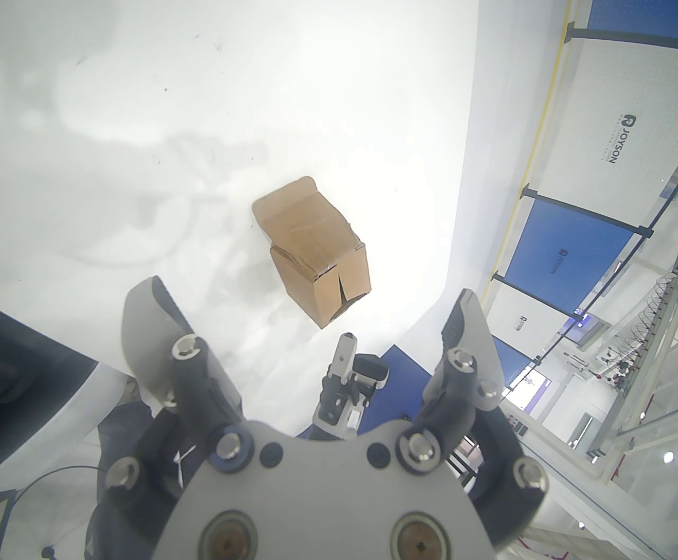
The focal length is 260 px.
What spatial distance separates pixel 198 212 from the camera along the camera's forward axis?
0.741 feet

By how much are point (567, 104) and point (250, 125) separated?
306.1 centimetres

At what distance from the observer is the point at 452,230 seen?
1.920ft

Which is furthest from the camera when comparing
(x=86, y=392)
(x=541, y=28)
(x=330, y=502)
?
(x=541, y=28)

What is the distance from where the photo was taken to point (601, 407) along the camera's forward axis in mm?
4575

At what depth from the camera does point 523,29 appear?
4.580 ft

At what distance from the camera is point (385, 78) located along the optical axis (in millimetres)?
279

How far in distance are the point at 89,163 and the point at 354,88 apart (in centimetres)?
24.7

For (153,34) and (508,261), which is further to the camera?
(508,261)

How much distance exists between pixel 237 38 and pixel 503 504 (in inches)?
11.41

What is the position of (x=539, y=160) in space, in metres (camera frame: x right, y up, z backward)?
(2.081, 1.179, -2.389)

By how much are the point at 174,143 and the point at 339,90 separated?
169 millimetres

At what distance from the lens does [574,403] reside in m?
4.945

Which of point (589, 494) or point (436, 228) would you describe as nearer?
point (436, 228)

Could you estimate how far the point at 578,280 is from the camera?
2700mm

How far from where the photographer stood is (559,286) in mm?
2920

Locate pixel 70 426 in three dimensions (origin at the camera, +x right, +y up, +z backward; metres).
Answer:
(-0.586, -0.331, -0.523)
